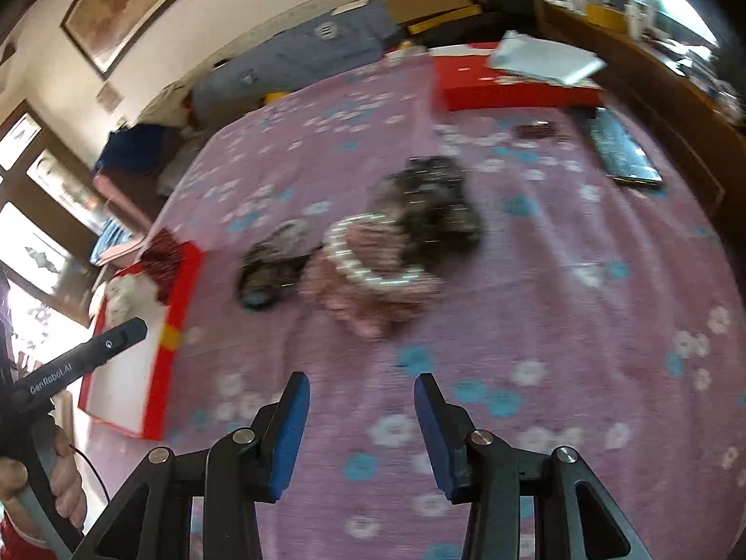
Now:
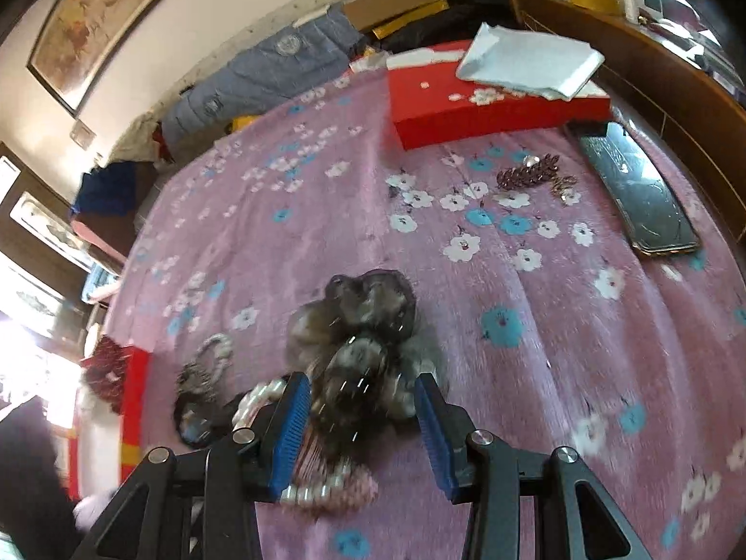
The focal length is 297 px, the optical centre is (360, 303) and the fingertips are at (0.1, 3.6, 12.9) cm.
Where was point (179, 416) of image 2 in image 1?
[241, 286]
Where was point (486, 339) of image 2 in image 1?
[509, 212]
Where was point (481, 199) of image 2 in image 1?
[502, 141]
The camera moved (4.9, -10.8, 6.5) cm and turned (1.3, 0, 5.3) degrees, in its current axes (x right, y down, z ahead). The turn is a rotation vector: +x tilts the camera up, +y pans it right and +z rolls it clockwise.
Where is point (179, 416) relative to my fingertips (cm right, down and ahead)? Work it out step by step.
Match in image 1: (241, 286)
Lens distortion: too large to triangulate
Depth by eye ≈ 22.6 cm
Right of the camera ≈ -17.1 cm
Down from the camera ≈ 10.6 cm
From the fingertips = (right, down, depth) − fingertips = (-17.1, 10.6, 22.6) − (0.1, 3.6, 12.9) = (-17.2, 7.0, 9.7) cm
Between the fingers? no
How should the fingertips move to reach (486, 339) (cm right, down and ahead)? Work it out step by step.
Match in image 1: (509, 212)
Lens distortion: too large to triangulate
Depth by eye ≈ 16.6 cm
Right of the camera ≈ 7.6 cm
Down from the camera ≈ 2.2 cm
From the fingertips = (right, down, depth) − fingertips = (7.6, 2.2, 16.6) − (0.1, 3.6, 12.9) = (7.5, -1.4, 3.7) cm
Between the fingers? no
